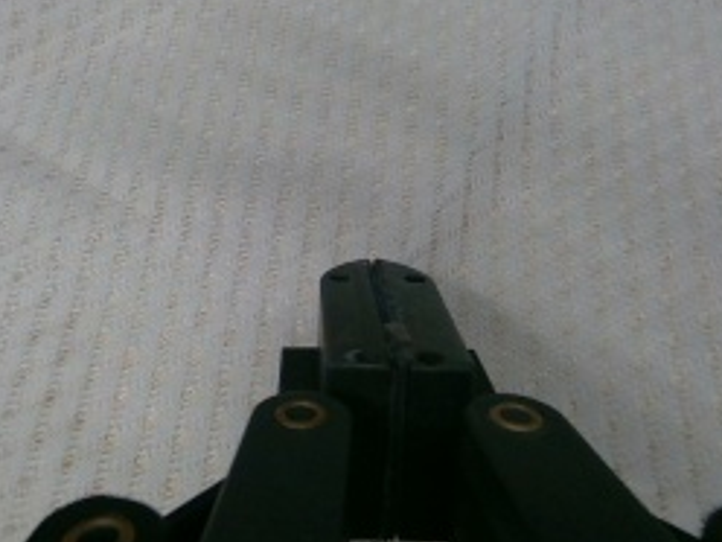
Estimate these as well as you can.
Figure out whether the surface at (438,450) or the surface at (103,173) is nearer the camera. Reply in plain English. Of the surface at (103,173) and the surface at (438,450), the camera is closer to the surface at (438,450).
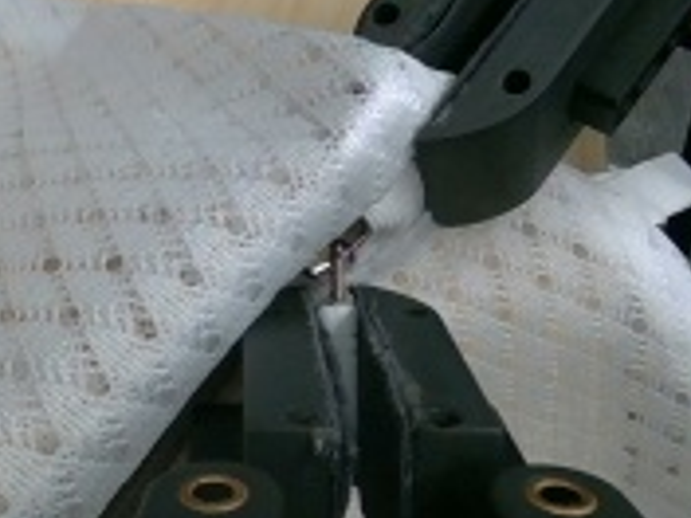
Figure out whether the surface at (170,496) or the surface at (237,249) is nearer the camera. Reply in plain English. Of the surface at (237,249) and the surface at (170,496), the camera is closer to the surface at (170,496).
